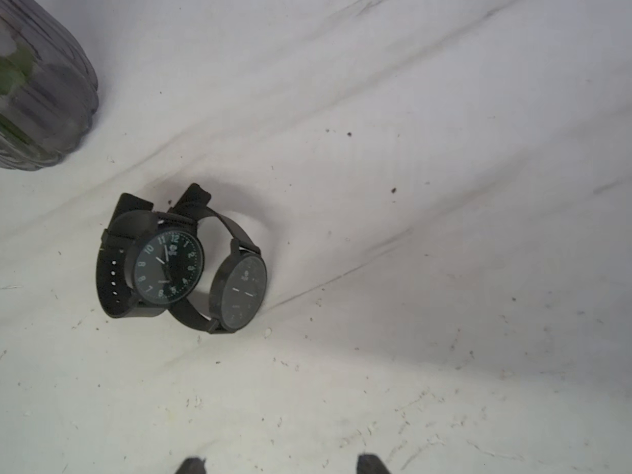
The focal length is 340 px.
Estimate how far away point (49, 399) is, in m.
0.214
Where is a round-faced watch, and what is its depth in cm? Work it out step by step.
Pixel: (152, 255)
Edge pixels: (128, 316), (167, 213)
Size in pixels = √((167 - 128)² + (316 - 213)²) = 110 px
True size ≈ 5.4 cm
Depth = focal length · true size / size in pixels = 340 · 5.4 / 110 = 16.7 cm
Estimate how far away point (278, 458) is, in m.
0.182
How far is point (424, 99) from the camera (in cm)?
20.8
